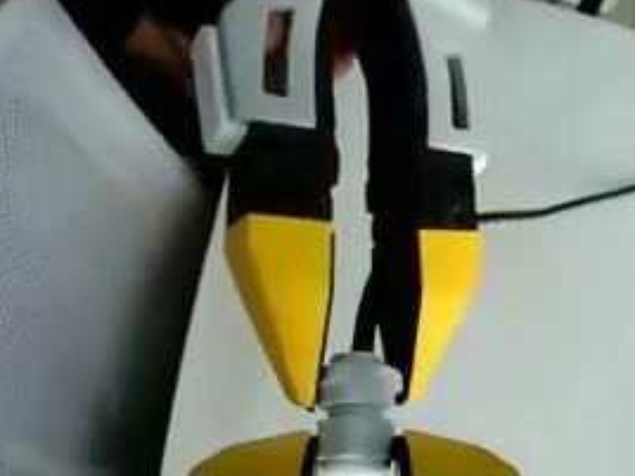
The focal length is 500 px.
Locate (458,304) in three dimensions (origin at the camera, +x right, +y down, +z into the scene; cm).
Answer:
(3.7, 1.8, 12.9)

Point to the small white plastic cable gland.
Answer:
(354, 422)

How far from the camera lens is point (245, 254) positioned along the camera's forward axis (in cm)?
11.3

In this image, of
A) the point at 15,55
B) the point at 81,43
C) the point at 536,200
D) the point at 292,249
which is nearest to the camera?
the point at 292,249

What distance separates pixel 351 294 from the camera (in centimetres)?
30.7

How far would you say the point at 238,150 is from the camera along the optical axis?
117 millimetres

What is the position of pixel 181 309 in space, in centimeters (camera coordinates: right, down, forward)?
(-9.5, 5.0, 33.9)

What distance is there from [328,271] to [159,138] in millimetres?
263

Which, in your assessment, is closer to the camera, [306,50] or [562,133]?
[306,50]

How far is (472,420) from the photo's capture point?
27.1 cm

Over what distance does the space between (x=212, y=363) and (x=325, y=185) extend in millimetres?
194

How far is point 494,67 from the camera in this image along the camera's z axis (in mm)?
422

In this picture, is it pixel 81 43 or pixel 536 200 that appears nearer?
pixel 81 43

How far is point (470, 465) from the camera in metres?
0.089

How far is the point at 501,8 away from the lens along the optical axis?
475 mm

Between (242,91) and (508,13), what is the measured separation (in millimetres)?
467

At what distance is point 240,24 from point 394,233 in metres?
0.068

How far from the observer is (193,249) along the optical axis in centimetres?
35.8
